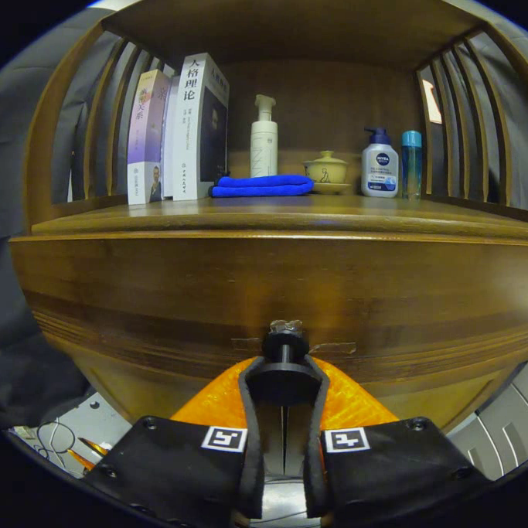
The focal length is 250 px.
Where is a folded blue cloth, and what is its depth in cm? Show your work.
Pixel: (263, 185)
Opposite edges: (212, 187), (313, 184)
Size in the image = √((313 − 212)² + (187 − 184)²) = 101 px
Real size ≈ 13.8 cm
Distance from the camera = focal length × real size ÷ size in the image = 250 × 13.8 ÷ 101 = 34.2 cm
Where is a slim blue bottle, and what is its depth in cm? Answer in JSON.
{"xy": [411, 161], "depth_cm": 36.9}
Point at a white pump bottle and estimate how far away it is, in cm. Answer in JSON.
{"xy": [264, 137], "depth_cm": 35.4}
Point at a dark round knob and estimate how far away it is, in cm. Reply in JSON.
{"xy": [285, 349], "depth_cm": 14.5}
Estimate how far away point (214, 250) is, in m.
0.148
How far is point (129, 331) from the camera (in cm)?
17.0
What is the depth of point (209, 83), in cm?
27.1
